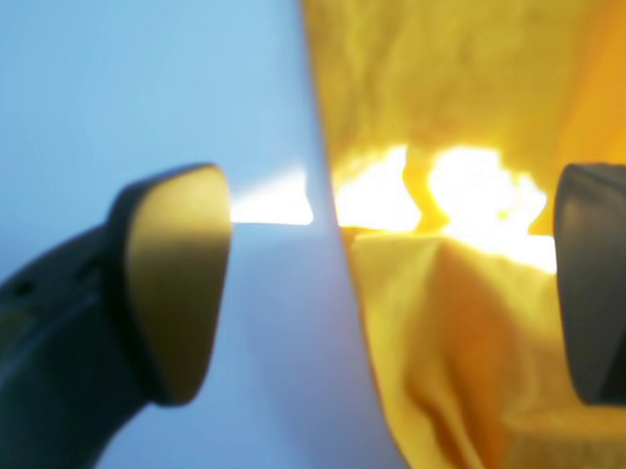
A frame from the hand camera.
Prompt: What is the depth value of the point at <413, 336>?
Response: About 22.1 cm.

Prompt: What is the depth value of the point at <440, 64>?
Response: About 23.3 cm.

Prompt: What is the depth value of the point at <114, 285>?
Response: About 8.2 cm.

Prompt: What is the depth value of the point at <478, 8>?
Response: About 23.3 cm.

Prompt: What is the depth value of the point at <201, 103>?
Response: About 25.6 cm.

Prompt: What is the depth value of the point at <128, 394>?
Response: About 8.9 cm.

